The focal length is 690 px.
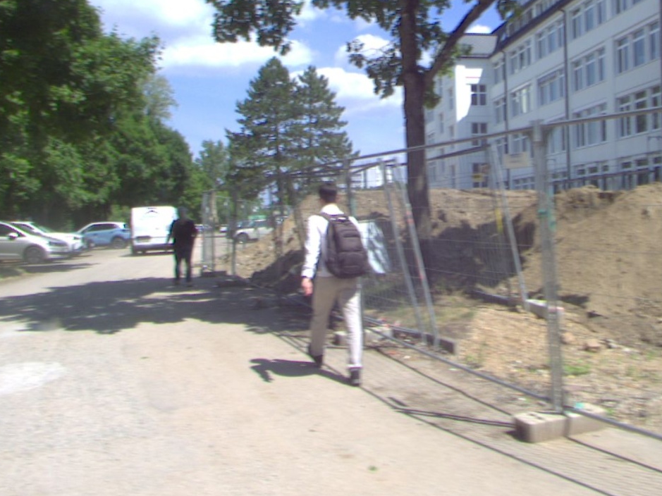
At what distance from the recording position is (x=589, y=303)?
9.64m

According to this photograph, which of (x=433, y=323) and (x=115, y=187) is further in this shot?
(x=115, y=187)

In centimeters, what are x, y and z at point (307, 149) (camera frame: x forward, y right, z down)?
(6898, -220, -949)

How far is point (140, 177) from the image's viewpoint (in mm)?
55638

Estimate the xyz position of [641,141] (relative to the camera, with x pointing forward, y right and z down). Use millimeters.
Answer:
(42492, 19875, -6571)

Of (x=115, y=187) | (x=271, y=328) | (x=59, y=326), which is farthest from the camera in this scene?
(x=115, y=187)

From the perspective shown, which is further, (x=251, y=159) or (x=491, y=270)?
(x=251, y=159)

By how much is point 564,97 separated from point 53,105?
43674 millimetres

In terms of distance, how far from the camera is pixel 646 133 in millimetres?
41870

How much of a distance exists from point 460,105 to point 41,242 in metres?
51.1

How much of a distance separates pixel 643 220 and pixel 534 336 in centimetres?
448

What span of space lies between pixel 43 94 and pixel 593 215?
13.9 meters

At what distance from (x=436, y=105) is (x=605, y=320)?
614 centimetres

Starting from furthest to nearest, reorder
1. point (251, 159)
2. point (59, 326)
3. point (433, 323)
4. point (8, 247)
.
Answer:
point (251, 159)
point (8, 247)
point (59, 326)
point (433, 323)

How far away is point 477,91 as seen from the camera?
70.0 metres

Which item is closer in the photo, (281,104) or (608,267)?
(608,267)

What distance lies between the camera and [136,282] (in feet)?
51.4

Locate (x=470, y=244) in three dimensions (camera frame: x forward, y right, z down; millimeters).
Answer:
(13147, 2697, -64)

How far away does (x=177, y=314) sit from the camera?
34.7 ft

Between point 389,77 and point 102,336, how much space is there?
746cm

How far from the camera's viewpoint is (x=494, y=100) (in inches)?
2740

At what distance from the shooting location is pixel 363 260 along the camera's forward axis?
595 cm

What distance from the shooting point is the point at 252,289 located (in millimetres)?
13478
